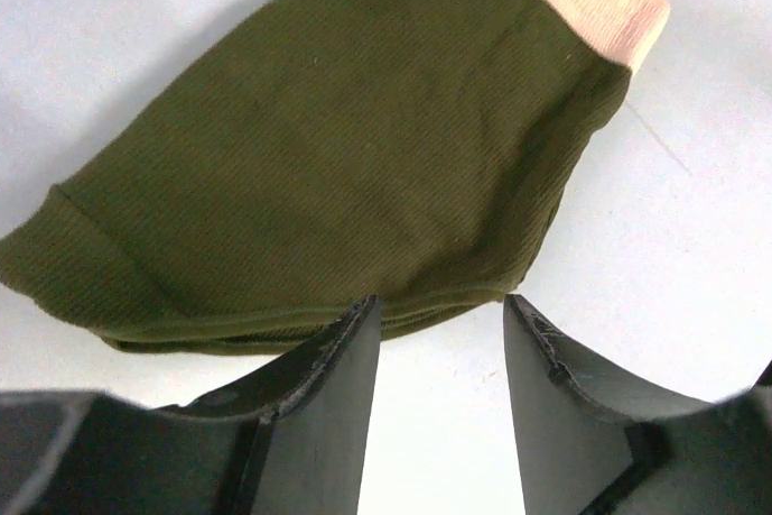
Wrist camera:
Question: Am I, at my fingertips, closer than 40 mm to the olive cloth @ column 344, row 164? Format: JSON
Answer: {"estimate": false}

